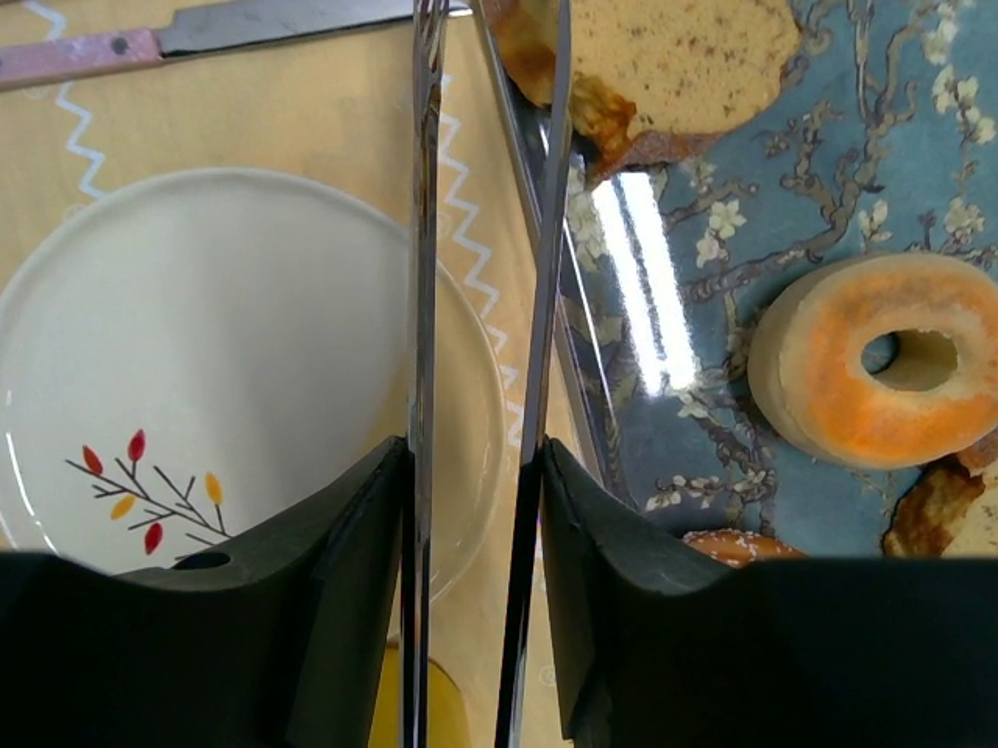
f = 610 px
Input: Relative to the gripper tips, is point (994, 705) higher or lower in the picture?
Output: lower
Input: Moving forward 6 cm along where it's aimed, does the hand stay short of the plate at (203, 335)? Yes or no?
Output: yes
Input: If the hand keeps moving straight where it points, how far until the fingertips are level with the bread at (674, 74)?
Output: 0.136 m
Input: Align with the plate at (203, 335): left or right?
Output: left
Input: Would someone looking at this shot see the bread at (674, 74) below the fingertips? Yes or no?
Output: no
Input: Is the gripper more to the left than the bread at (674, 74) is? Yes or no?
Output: yes
